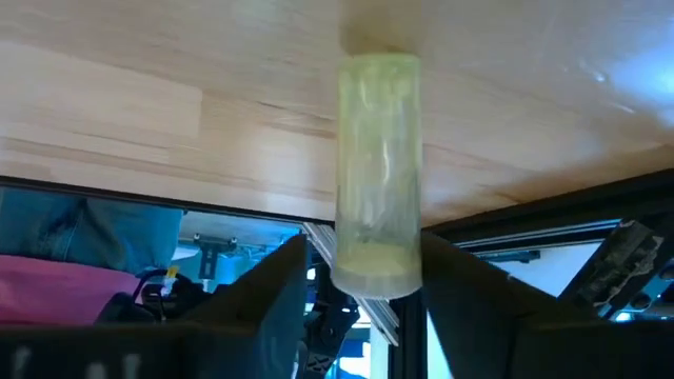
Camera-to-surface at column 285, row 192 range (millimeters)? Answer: roughly 247 mm
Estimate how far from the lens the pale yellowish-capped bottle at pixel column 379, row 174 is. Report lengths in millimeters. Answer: roughly 93 mm
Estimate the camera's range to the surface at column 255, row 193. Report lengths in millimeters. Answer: roughly 256 mm
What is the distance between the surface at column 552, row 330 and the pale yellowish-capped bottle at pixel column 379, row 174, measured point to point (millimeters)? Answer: roughly 52 mm
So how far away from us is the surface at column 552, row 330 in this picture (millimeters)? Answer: roughly 54 mm
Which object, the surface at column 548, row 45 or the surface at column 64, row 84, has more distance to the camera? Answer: the surface at column 64, row 84
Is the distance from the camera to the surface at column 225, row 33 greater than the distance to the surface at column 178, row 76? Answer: no
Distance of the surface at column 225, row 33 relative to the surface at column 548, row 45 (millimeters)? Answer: roughly 80 mm
